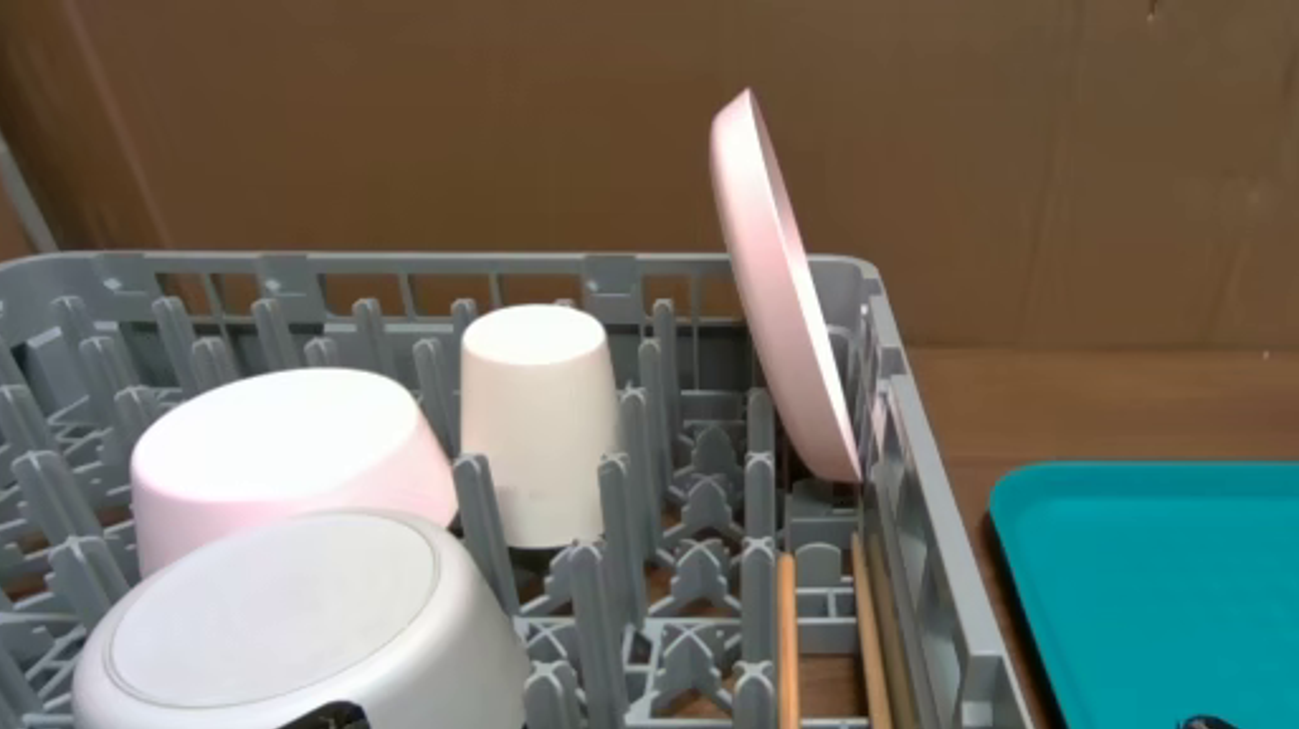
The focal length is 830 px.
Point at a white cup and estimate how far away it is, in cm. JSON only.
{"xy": [538, 368], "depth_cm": 31.2}
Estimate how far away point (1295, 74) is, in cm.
51.5
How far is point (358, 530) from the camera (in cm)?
25.0
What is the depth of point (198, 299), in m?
0.495
